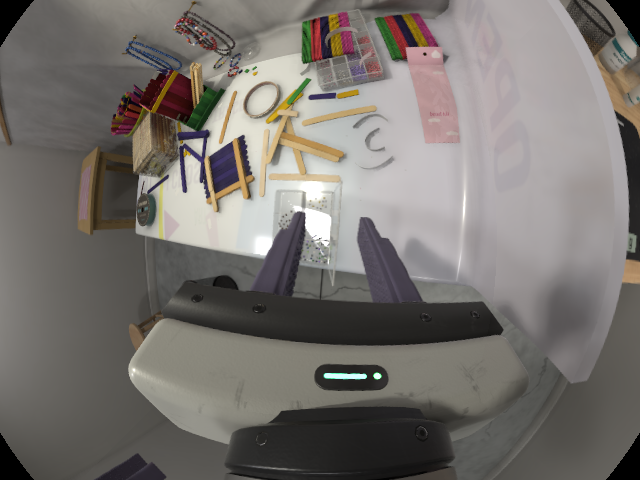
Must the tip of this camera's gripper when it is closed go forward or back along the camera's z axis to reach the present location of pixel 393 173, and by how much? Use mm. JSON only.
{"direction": "forward", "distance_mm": 65}

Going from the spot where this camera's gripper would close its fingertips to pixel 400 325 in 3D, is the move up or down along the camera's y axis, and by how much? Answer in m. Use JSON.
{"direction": "down", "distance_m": 0.041}

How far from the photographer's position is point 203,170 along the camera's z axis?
375 mm

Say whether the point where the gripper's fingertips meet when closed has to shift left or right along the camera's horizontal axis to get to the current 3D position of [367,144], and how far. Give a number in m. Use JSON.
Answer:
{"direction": "right", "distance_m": 0.053}

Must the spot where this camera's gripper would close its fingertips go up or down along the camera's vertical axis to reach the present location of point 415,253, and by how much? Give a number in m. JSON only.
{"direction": "down", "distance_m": 0.030}

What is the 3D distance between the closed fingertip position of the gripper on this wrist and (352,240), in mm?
96

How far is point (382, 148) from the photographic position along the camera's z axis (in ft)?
0.887

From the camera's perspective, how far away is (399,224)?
10.84 inches

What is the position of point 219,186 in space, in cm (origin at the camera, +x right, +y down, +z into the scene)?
(-17.9, -9.5, 36.5)

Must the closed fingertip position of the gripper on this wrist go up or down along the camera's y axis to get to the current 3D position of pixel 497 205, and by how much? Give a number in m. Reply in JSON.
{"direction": "up", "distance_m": 0.021}

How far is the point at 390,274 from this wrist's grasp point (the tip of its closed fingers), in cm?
10.0

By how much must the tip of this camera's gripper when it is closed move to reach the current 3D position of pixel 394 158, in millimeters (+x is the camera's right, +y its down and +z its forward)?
(86, -94, 63)

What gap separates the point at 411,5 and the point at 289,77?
0.265 m

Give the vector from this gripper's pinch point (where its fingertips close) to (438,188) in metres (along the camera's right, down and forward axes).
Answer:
(0.140, -0.053, 0.048)

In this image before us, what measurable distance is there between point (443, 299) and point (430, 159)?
0.877 metres

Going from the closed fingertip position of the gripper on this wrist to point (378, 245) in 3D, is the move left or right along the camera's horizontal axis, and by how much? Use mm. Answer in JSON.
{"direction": "right", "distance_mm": 28}

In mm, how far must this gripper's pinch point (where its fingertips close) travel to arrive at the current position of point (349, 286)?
897

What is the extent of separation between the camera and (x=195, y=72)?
281 mm

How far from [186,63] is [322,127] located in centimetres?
46.9

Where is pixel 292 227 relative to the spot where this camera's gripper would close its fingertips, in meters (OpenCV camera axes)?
(-0.032, 0.003, -0.043)
